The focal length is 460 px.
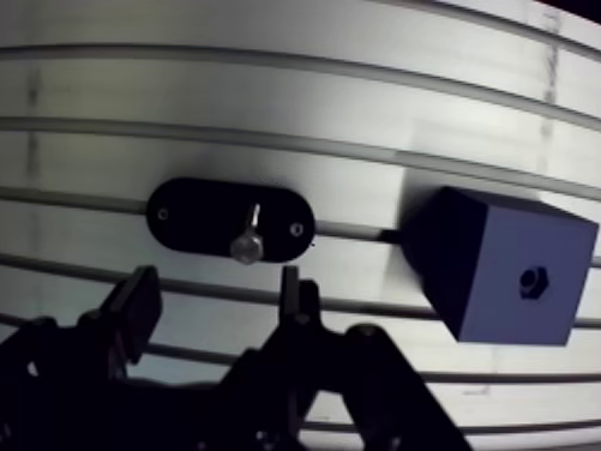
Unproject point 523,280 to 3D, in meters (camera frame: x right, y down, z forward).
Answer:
(0.122, 0.029, 0.229)

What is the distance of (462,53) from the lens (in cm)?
26.2

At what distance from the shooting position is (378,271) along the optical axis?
0.293 metres

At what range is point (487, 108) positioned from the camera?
270mm

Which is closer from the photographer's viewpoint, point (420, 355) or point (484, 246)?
point (484, 246)

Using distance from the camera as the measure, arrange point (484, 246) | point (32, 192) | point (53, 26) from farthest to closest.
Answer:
point (32, 192) > point (53, 26) > point (484, 246)

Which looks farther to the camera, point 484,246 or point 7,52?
point 7,52

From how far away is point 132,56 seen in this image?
266 millimetres

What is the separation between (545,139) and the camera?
0.274 meters

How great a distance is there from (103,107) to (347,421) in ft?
0.908

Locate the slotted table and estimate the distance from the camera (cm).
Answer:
[262, 113], 27.0 cm

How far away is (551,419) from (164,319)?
323 mm

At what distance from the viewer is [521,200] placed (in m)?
0.257

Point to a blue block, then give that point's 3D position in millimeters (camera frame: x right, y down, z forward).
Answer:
(480, 258), at (90, 16, 218)

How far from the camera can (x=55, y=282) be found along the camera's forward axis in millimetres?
293

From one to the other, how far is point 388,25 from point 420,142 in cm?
7.5

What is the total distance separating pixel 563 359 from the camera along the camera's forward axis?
311 millimetres

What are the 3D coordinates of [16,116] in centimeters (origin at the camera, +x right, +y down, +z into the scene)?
(-19.5, -7.6, 26.6)

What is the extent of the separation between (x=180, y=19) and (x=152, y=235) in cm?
13.5

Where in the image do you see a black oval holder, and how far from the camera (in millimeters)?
[192,216], 272 millimeters
